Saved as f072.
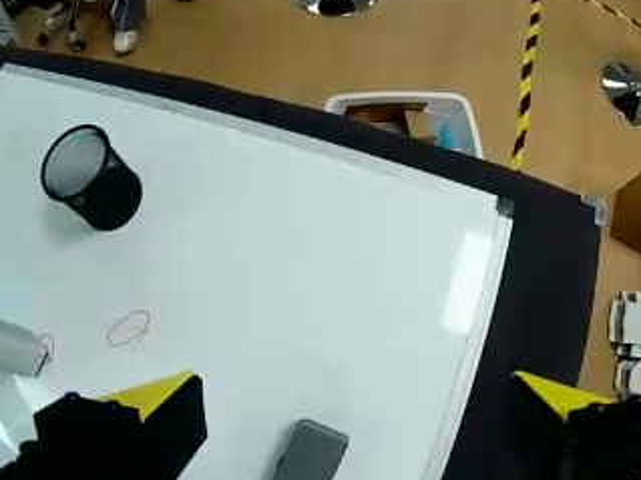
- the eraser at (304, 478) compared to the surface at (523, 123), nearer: The eraser at (304, 478).
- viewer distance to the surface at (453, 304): 41.6 centimeters.
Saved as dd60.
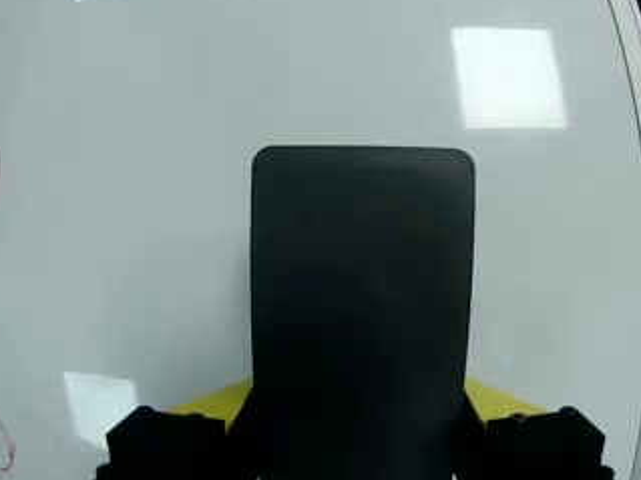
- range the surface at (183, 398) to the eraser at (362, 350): 11.2 centimeters.
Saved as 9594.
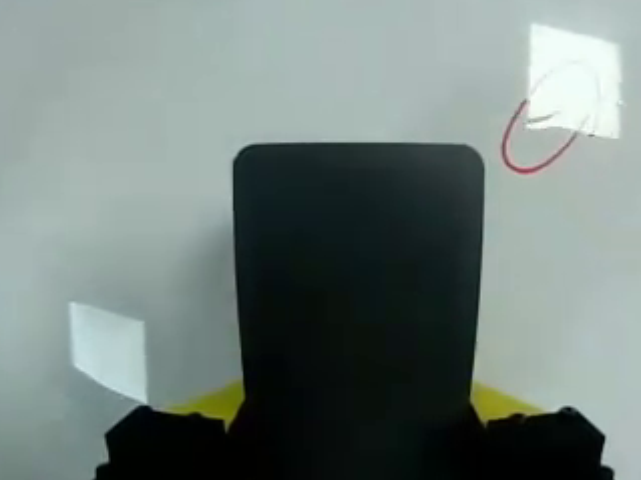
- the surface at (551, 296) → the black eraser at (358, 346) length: 10.3 centimeters.
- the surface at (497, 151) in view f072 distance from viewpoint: 135.4 centimeters.
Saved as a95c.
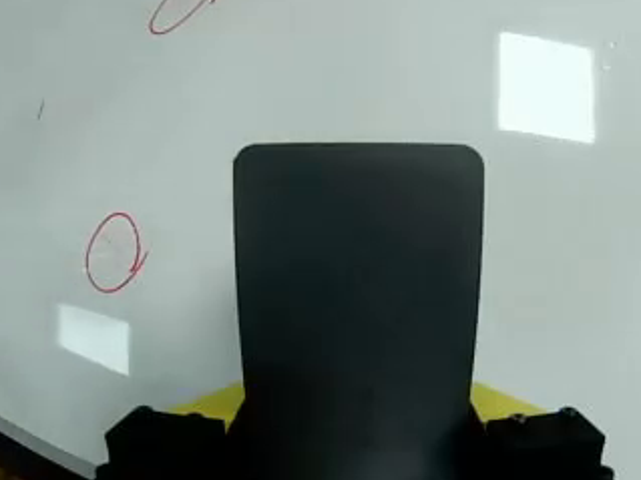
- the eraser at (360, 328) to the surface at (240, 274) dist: 2.7 centimeters.
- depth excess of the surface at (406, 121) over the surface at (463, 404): 10.9 centimeters.
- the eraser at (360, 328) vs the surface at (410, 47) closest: The eraser at (360, 328).
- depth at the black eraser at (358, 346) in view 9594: 8.5 centimeters.
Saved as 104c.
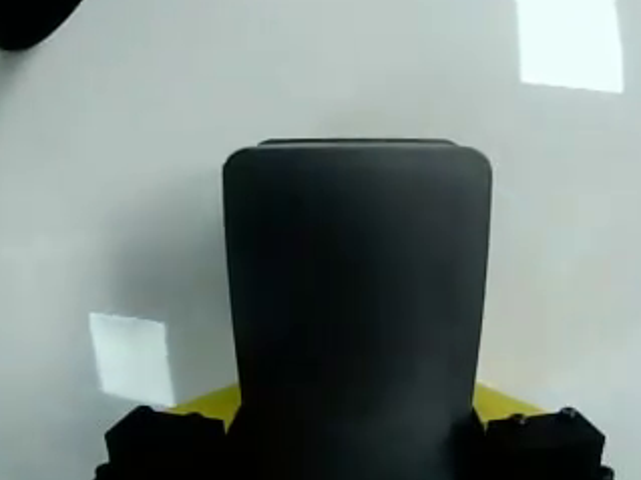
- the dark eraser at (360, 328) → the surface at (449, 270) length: 2.0 centimeters.
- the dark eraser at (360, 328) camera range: 8.1 centimeters.
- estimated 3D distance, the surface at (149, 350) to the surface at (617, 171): 15.4 centimeters.
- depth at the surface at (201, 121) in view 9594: 15.9 centimeters.
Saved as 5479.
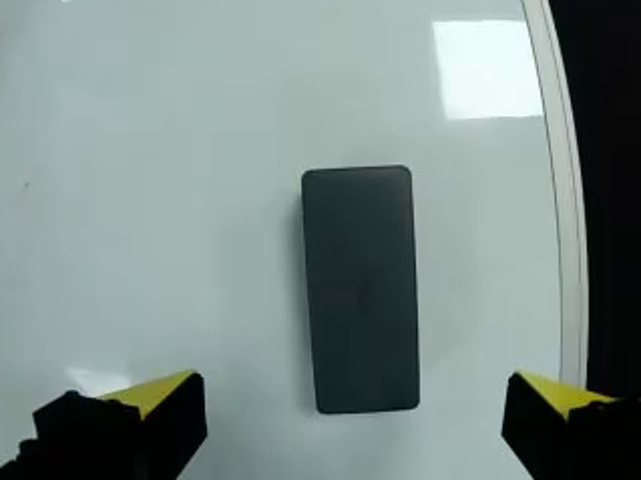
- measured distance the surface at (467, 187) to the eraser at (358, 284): 8.1 centimeters.
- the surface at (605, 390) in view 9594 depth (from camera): 14.6 centimeters.
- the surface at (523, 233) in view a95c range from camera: 18.7 centimeters.
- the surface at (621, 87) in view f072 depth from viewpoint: 142.4 centimeters.
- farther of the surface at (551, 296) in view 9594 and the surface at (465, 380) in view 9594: The surface at (551, 296) in view 9594.
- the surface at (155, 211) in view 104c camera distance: 12.1 centimeters.
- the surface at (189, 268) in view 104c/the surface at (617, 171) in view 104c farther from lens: The surface at (189, 268) in view 104c.
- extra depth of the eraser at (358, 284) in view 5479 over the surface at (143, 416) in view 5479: 9.9 centimeters.
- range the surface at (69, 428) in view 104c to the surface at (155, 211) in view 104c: 11.2 centimeters.
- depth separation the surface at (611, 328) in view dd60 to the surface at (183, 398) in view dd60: 2.5 centimeters.
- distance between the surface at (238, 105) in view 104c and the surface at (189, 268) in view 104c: 4.9 centimeters.
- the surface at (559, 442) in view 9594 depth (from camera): 6.9 centimeters.
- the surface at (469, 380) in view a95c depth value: 8.5 centimeters.
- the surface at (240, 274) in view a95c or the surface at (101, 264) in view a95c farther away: The surface at (101, 264) in view a95c.
